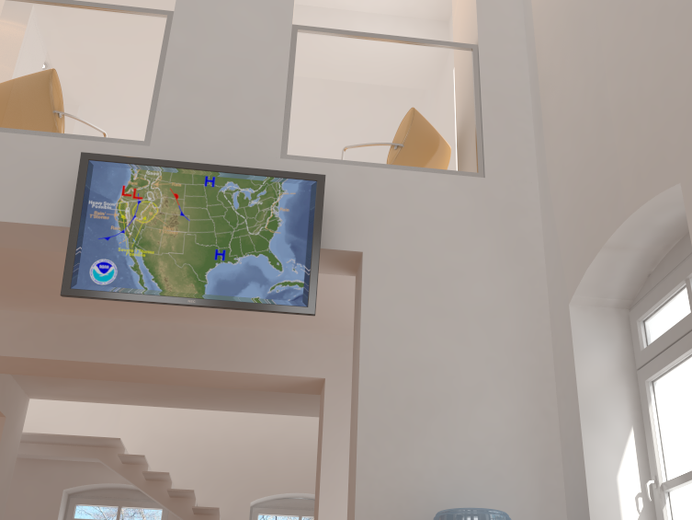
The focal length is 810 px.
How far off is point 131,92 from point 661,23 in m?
3.19

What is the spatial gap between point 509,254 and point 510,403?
3.05ft

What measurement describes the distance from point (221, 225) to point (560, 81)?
7.30 ft

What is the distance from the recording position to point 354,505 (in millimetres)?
4242

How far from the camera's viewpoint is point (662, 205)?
366cm

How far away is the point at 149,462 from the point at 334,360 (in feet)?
14.4

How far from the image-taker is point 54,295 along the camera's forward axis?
6650 millimetres

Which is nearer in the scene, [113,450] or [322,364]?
[322,364]

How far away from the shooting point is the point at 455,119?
538 cm

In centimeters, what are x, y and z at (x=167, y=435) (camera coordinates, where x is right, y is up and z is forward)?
(-229, -225, 1059)

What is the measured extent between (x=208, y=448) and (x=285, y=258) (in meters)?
6.58

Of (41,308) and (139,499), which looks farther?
(139,499)

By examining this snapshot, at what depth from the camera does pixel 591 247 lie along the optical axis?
13.9 ft

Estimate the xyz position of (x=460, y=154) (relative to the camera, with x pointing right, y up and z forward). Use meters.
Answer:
(0.75, 0.69, 5.26)

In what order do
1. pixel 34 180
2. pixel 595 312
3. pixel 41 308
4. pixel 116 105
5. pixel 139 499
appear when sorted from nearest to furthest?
pixel 595 312 → pixel 34 180 → pixel 116 105 → pixel 41 308 → pixel 139 499

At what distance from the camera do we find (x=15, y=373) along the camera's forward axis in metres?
7.21

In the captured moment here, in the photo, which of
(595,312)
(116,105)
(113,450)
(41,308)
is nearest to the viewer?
(595,312)

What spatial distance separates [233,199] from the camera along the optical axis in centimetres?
465

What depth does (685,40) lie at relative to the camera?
338 centimetres

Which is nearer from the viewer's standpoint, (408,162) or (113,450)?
(408,162)

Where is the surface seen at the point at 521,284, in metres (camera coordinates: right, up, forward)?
(1.05, -0.15, 4.87)

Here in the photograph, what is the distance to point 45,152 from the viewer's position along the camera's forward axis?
4893 mm

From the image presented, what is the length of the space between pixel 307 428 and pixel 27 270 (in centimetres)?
543
